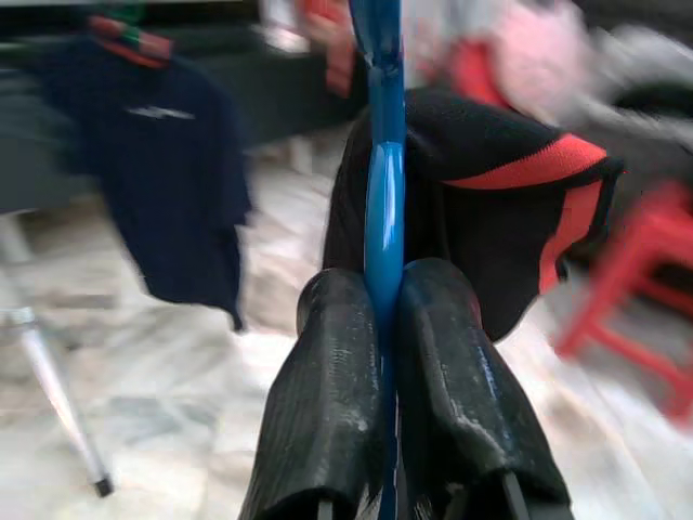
Estimate the camera's range to the spot at (165,56). No need to be exact.
Answer:
About 69 centimetres.
Find the depth of the spot at (186,348). No need to be exact.
Answer:
About 110 centimetres.
Say whether the spot at (625,434) is located less than 60 centimetres from the camera that shot this.
Answer:
No.
Find the distance between the spot at (55,439) and the camera. No need to be exact.
Answer:
About 89 centimetres.
